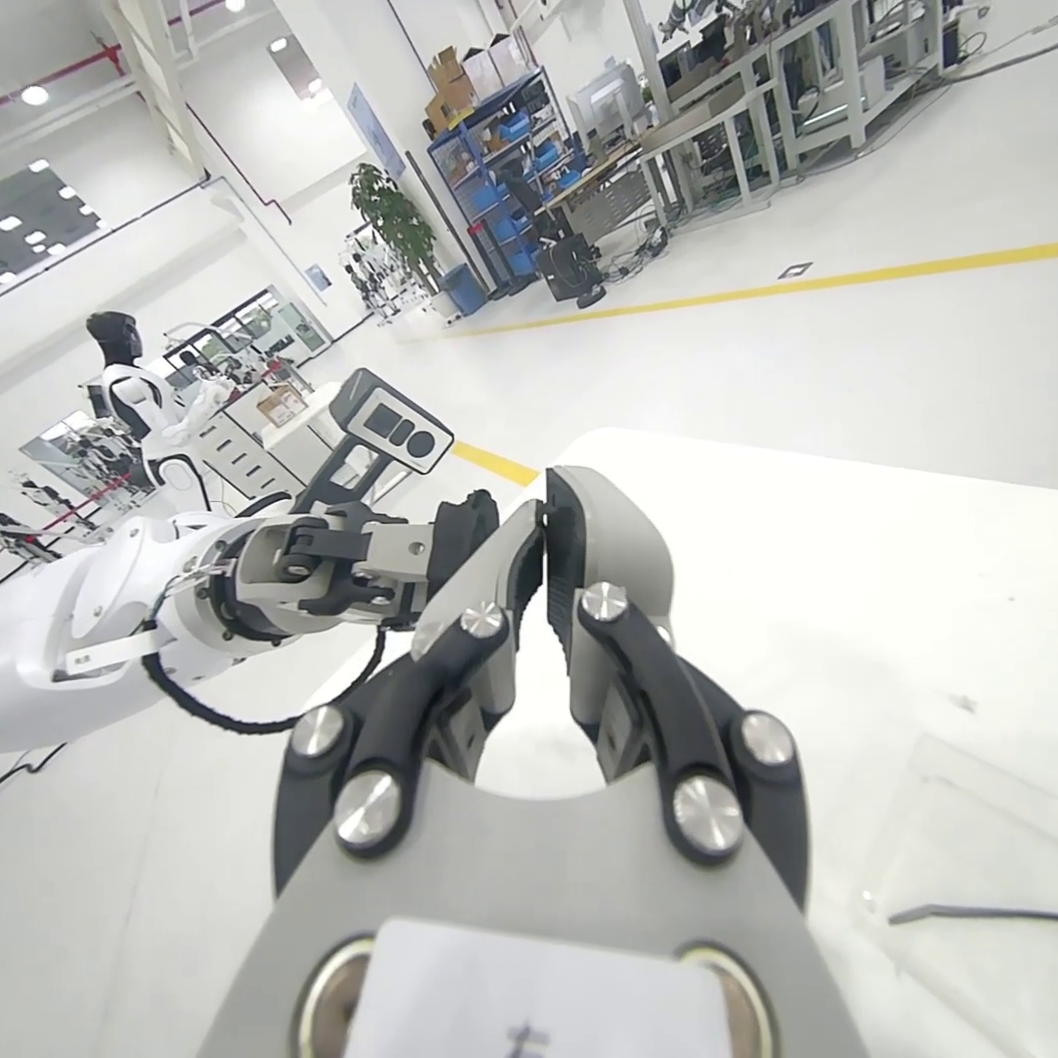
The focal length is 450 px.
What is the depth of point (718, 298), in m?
2.477
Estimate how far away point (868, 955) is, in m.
0.210
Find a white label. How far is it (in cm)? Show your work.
Position in the image: (544, 988)
Edges: (362, 988), (723, 988)
Size in the image = 723 - 362 = 361 px
Actual size ≈ 3.6 cm
Distance from the camera = focal length * actual size / size in the image = 450 * 3.6 / 361 = 4.5 cm
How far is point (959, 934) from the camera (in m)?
0.201
